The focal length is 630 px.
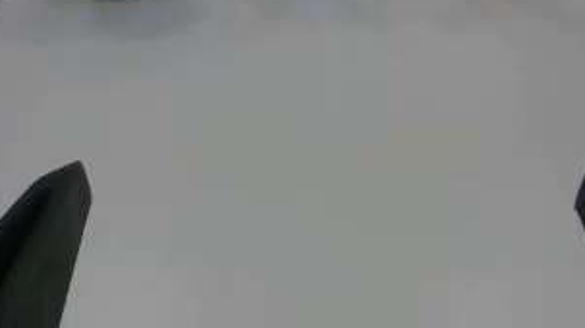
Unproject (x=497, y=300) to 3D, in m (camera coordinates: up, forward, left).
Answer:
(-0.062, 0.278, -0.092)

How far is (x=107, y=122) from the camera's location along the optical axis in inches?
14.99

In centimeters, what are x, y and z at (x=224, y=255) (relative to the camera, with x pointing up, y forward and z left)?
(-4.4, 29.8, 3.2)

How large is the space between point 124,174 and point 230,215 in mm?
69

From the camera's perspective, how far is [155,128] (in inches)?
14.86

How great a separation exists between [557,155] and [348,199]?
0.13 meters

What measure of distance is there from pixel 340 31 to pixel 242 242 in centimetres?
22.1

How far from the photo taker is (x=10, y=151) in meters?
0.36

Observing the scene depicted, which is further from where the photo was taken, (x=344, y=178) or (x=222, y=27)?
(x=222, y=27)

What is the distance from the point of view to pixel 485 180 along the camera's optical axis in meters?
0.34

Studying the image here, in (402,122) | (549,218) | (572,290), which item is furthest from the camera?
(402,122)

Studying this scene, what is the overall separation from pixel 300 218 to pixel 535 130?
0.16 metres

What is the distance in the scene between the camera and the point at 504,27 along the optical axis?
0.47 m

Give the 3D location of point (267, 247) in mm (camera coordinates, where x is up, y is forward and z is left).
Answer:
(-41, 302, 12)

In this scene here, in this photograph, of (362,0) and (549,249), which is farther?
(362,0)

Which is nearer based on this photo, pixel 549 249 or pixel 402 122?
pixel 549 249

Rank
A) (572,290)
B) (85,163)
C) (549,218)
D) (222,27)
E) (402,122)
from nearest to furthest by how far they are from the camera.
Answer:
(572,290)
(549,218)
(85,163)
(402,122)
(222,27)

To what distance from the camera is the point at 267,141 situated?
0.37 m

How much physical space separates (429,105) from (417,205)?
9.4cm

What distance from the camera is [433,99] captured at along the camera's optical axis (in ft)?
1.32

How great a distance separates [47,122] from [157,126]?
0.222 feet

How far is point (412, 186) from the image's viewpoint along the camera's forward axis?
33.7 centimetres

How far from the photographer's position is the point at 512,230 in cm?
31.2
